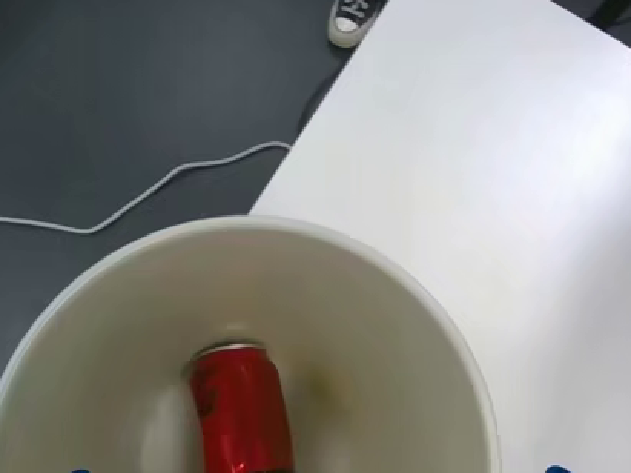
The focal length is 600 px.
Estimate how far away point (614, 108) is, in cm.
60.3
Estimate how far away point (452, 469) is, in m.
0.287
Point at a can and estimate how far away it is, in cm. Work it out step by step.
Pixel: (247, 443)
Edges: (202, 440), (289, 429)
Apparent size = sqrt((289 - 202)^2 + (440 - 429)^2) = 88 px
Actual size: about 6.1 cm
Distance from the camera = focal length * actual size / apparent size = 600 * 6.1 / 88 = 41.6 cm
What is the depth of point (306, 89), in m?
1.412
